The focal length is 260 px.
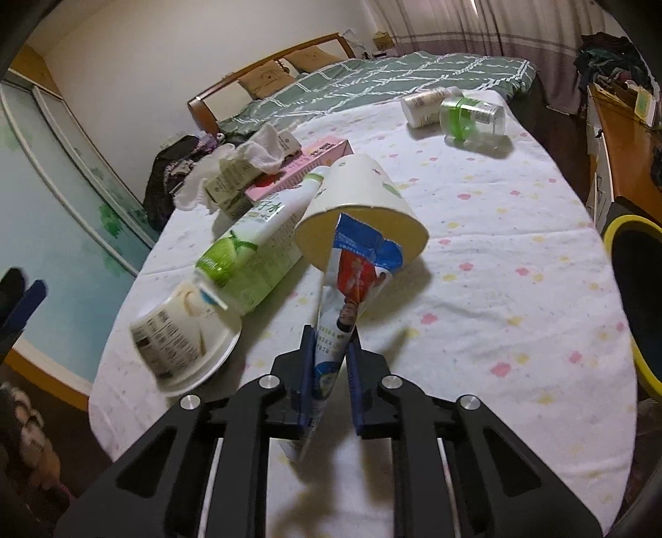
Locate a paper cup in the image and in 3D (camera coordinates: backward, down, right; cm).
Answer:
(360,207), at (-13.8, -3.6, 1.8)

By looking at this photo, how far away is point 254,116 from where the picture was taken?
1.689 meters

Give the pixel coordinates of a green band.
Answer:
[468, 116]

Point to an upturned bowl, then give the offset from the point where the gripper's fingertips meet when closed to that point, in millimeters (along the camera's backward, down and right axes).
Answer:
(182, 335), offset (-13, 5, -95)

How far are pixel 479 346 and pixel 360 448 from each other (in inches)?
3.45

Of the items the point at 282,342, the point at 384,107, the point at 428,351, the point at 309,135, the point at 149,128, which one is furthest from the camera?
the point at 149,128

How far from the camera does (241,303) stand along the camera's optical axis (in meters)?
0.178

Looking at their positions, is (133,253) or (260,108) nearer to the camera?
(133,253)

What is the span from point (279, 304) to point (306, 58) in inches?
109.82

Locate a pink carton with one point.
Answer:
[306, 165]

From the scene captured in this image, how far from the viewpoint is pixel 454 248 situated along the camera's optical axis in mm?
167

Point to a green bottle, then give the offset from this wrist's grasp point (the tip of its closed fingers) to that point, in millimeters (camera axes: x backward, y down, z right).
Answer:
(248, 252), offset (-44, -50, -57)

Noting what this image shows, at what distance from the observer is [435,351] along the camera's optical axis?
132 millimetres

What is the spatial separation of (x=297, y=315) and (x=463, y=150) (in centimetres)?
24.8

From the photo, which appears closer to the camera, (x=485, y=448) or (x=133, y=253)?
(x=485, y=448)

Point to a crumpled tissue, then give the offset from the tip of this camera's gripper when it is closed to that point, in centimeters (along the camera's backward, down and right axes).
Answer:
(261, 153), offset (-12.1, -16.5, -7.4)

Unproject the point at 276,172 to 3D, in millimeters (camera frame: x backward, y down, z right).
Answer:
(-250, -104, -55)

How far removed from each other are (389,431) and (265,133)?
29.2 cm

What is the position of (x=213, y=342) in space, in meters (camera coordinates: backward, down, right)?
(-0.156, 0.049, -0.078)

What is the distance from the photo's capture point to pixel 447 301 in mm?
147

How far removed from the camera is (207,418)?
0.209 ft

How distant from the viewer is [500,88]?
668 mm

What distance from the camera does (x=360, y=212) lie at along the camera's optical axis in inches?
5.50
